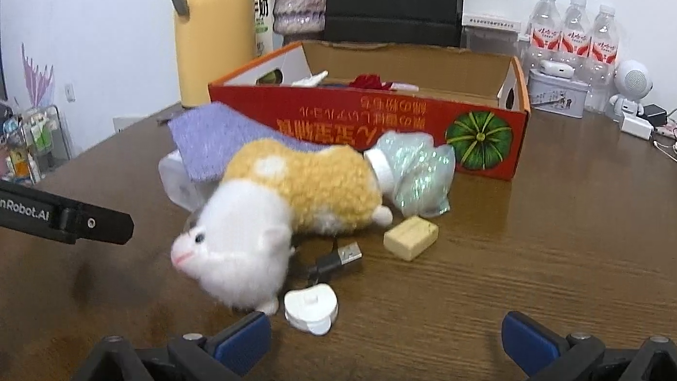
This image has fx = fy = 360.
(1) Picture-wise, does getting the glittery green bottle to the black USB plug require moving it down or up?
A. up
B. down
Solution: B
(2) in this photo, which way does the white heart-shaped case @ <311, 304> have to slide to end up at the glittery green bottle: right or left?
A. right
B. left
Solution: A
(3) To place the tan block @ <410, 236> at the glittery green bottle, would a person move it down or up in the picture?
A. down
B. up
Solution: B
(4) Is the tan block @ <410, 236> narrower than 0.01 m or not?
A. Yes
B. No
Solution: B
